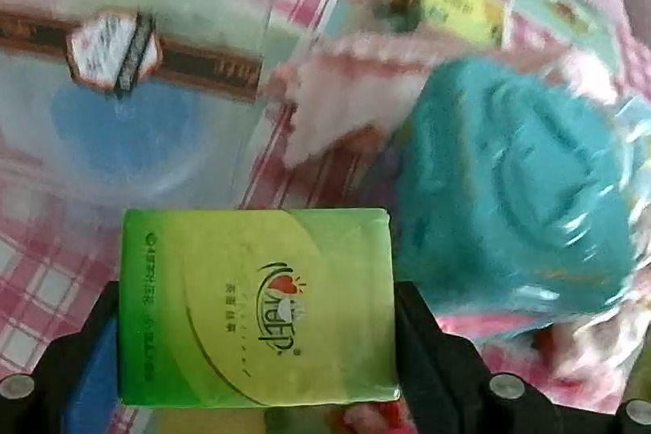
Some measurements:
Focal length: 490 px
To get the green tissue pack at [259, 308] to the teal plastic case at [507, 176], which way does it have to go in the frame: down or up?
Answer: Up.
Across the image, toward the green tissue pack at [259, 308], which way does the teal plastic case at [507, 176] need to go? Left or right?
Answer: Left.
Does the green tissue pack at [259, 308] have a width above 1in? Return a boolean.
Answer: True
